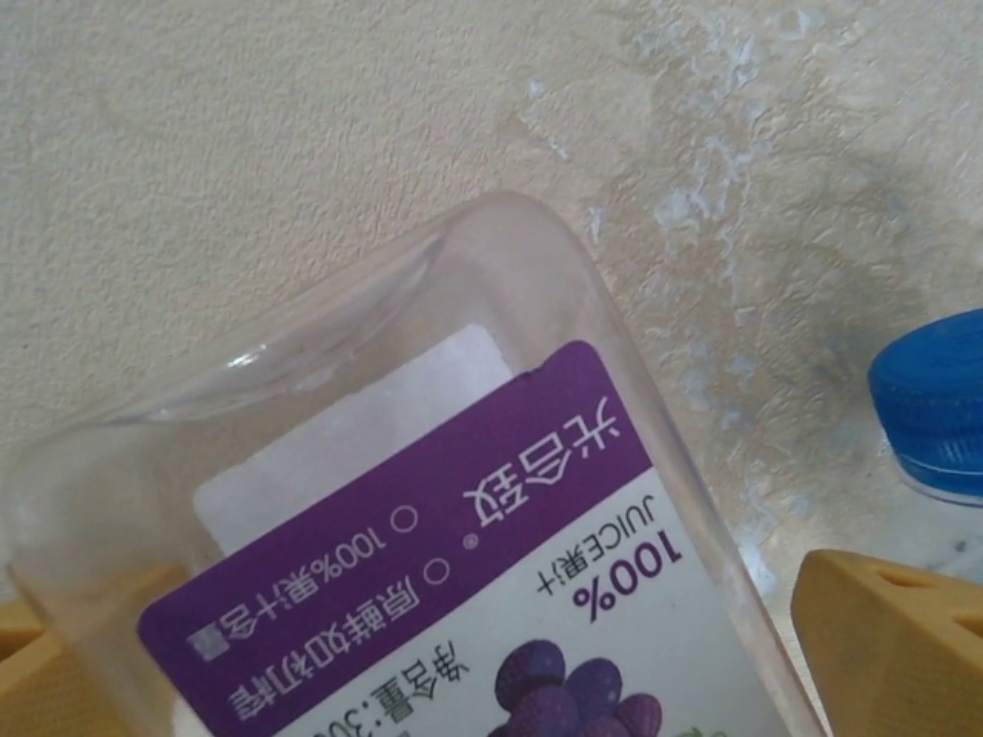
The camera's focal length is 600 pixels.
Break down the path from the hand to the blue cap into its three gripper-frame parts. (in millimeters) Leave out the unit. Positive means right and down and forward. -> [+67, -30, +13]
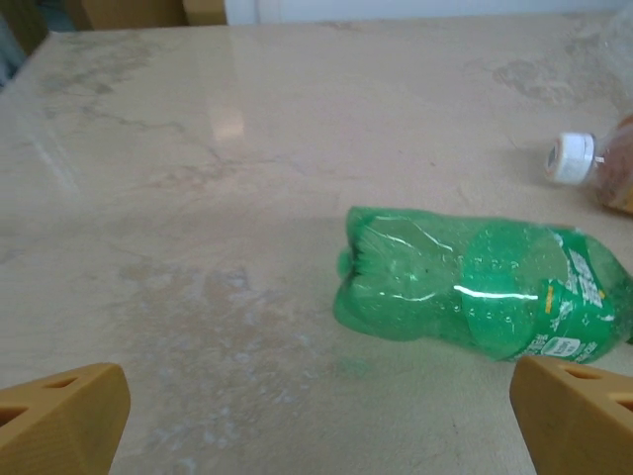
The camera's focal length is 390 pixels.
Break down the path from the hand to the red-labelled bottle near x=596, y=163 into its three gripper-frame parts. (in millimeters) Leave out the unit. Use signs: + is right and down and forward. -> [+164, -12, +150]
